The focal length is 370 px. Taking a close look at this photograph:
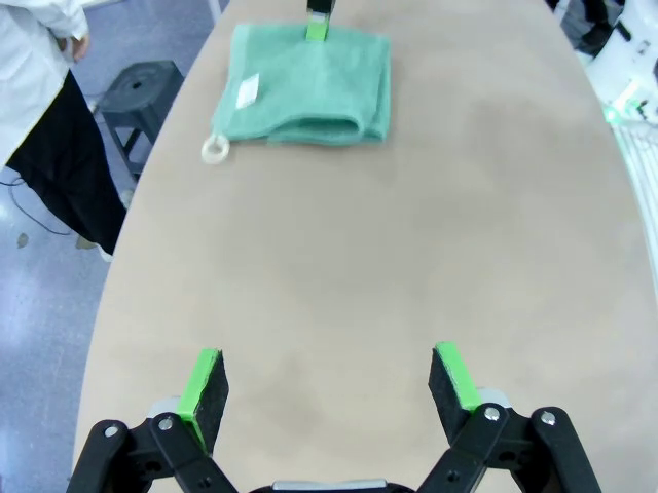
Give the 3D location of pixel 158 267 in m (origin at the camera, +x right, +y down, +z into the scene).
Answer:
(-0.163, 0.014, 0.334)

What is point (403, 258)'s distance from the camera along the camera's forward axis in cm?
33.1

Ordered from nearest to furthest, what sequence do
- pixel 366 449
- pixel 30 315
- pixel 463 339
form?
pixel 366 449 < pixel 463 339 < pixel 30 315

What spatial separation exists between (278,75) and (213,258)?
217 mm

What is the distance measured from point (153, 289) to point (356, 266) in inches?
7.51

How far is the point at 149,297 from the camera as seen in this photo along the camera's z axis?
322mm

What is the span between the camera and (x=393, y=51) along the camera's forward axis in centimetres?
44.9

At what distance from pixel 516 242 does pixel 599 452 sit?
227mm

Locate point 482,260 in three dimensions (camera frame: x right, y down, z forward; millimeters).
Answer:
(143, 7, 328)

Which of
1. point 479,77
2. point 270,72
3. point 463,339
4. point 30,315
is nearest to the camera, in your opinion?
point 463,339

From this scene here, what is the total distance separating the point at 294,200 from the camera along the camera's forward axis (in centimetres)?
35.8

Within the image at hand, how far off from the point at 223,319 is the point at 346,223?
142mm

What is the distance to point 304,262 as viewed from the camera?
0.331 metres

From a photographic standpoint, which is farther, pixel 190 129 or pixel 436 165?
pixel 190 129

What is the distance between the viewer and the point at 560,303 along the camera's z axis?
12.12 inches

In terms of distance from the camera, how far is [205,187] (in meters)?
0.368

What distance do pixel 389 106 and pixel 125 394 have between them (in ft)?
1.295

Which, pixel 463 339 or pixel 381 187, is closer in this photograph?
pixel 463 339

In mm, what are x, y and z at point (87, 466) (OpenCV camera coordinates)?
(-60, 53, 68)

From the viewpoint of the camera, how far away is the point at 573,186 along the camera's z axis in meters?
0.360

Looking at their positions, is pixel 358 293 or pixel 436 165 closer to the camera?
pixel 358 293

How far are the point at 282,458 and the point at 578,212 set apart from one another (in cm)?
38.5

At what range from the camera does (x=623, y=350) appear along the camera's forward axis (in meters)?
0.284
